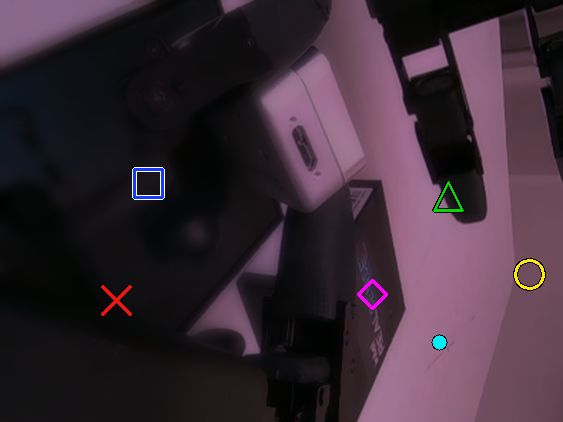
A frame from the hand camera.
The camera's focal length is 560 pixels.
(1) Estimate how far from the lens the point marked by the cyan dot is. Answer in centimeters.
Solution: 53.7 cm.
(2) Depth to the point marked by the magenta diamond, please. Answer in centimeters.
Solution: I'd say 29.1 cm.
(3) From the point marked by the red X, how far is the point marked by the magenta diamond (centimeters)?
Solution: Roughly 17.4 cm in a straight line.
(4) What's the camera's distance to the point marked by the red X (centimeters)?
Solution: It's roughly 14.2 cm from the lens.
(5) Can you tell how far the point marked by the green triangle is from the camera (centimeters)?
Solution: 28.5 cm or so.
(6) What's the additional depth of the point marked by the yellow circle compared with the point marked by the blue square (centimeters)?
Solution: The point marked by the yellow circle is 88.6 cm farther back.
